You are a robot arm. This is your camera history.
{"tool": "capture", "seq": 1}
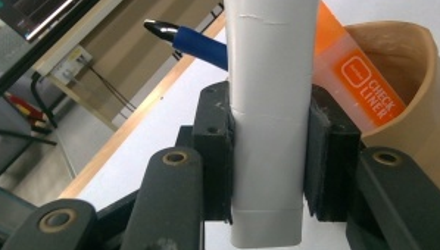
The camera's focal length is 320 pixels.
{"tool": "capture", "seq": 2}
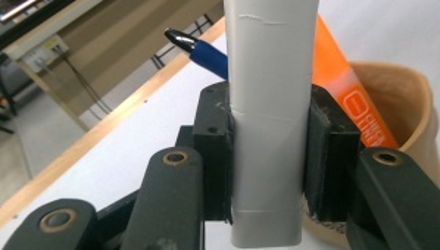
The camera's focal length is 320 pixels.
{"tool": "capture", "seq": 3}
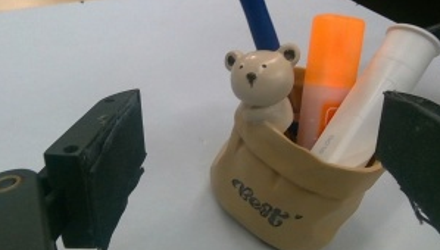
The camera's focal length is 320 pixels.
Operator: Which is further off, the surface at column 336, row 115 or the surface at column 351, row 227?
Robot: The surface at column 351, row 227.
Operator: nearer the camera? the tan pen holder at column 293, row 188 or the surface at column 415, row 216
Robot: The tan pen holder at column 293, row 188.
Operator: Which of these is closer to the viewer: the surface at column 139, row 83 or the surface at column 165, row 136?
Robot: The surface at column 165, row 136.
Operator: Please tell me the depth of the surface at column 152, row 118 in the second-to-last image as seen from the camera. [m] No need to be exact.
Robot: 0.4 m.
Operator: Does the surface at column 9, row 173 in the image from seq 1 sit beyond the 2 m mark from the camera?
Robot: Yep.
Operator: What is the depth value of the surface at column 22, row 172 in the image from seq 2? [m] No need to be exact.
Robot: 2.3 m.
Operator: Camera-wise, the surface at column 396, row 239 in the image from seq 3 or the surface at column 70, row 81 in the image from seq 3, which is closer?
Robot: The surface at column 396, row 239 in the image from seq 3.
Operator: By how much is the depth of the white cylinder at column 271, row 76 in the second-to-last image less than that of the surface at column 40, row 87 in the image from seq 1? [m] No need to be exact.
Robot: 3.2 m.
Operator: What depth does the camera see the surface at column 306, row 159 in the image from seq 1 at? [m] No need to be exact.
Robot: 0.1 m.
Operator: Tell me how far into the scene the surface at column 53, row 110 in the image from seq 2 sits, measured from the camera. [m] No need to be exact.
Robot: 3.0 m.
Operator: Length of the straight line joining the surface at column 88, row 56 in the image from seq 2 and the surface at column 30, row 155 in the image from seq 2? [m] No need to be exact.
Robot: 1.4 m.
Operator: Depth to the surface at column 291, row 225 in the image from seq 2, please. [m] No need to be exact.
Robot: 0.1 m.
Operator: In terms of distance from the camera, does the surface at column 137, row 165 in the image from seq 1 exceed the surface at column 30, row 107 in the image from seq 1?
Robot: Nope.
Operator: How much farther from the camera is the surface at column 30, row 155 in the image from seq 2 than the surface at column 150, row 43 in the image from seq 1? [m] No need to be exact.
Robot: 0.9 m.
